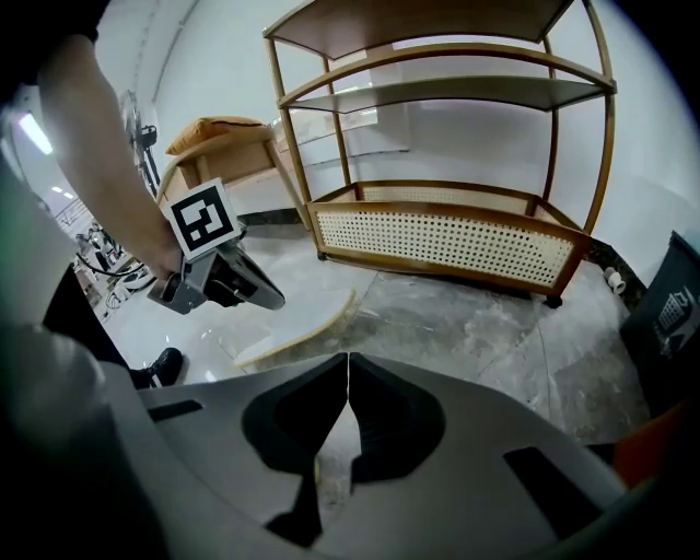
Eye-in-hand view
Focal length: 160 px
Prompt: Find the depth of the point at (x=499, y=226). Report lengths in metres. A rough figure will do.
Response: ~0.22 metres

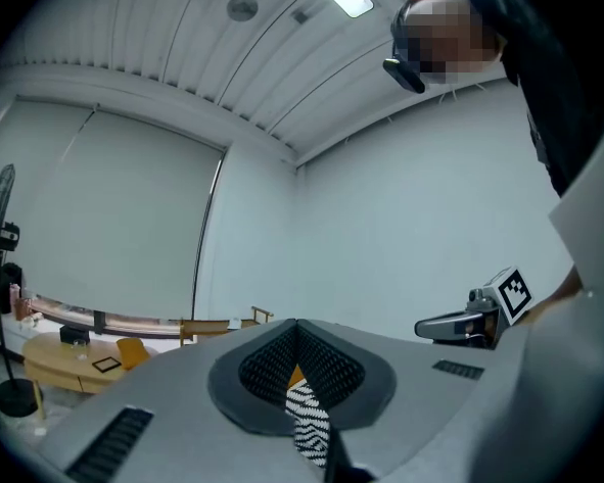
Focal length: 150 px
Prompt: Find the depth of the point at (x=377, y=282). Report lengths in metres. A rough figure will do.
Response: ~1.19 metres

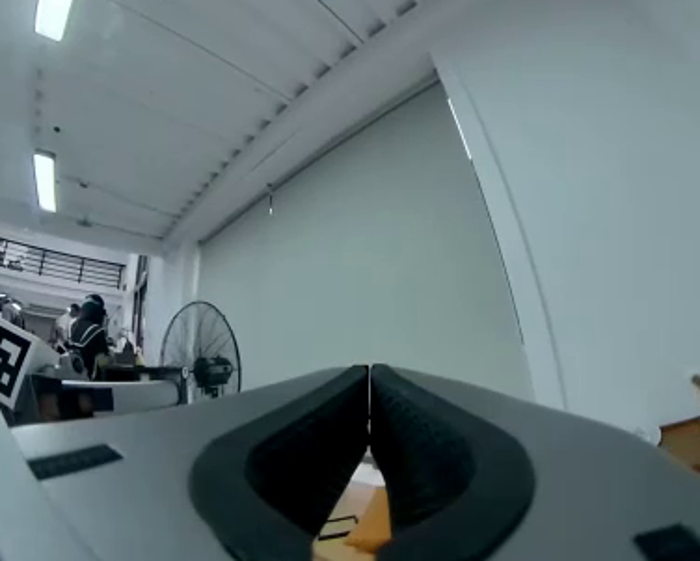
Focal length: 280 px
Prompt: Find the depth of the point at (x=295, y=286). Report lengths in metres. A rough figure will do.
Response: ~2.04 metres

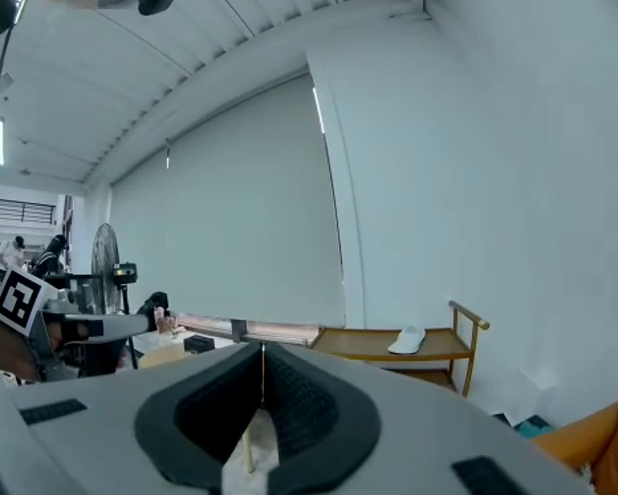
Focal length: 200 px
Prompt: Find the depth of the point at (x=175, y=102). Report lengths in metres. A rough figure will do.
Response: ~1.40 metres

